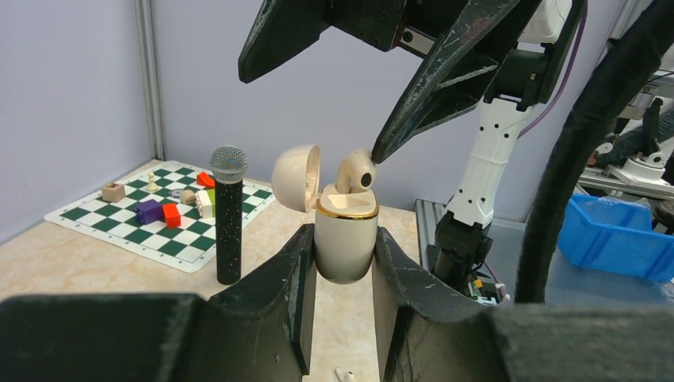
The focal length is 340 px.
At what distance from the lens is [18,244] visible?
56.7 centimetres

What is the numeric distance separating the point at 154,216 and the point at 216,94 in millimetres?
359

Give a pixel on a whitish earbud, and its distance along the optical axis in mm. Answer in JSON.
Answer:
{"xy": [354, 172], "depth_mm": 120}

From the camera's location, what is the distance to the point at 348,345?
491 mm

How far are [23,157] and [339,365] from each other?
64.1cm

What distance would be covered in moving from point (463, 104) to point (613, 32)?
75.8cm

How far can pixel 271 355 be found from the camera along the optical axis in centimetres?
6.1

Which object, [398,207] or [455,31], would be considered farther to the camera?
[398,207]

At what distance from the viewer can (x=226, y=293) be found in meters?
0.08

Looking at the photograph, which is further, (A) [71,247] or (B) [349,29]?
(A) [71,247]

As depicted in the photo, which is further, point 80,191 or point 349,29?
point 80,191

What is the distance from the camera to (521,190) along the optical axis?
875 mm

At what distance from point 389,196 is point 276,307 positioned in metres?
0.88

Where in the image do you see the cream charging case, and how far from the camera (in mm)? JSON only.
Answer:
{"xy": [346, 243], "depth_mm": 114}

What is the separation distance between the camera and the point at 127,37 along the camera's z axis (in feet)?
2.55

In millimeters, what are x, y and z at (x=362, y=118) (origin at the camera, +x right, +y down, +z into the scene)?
(50, -178, 842)

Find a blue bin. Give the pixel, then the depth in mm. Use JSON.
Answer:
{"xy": [612, 239], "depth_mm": 700}

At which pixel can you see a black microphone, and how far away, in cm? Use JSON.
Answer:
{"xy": [228, 216], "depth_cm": 50.4}

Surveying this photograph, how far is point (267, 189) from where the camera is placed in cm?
85.9

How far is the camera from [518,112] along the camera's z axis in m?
0.47

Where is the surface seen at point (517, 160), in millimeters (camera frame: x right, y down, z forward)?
(432, -76, 845)
